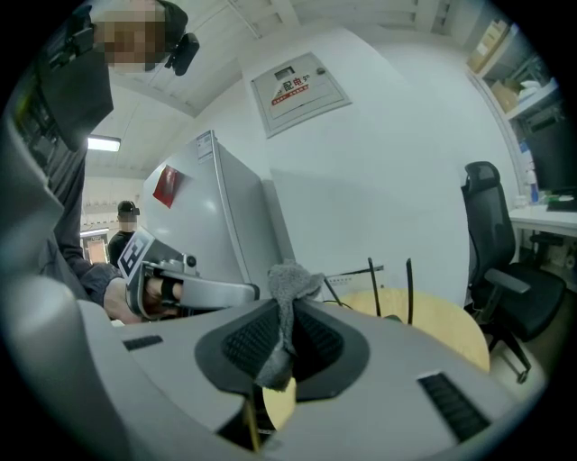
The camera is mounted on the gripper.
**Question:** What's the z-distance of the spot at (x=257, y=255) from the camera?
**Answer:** 593 millimetres or so.

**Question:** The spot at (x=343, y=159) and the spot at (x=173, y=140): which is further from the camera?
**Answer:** The more distant is the spot at (x=173, y=140).

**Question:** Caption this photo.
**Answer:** A fisheye view from a gripper in a white-walled room, with people on the left and an office chair on the right.

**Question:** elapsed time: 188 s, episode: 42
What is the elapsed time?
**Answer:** 188 s

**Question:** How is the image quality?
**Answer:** The room is fairly well lit, but the fisheye lens distorts the view and darkens the corners.

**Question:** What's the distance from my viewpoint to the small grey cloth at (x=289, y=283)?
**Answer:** Around 107 millimetres.

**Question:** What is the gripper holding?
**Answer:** A small grey cloth

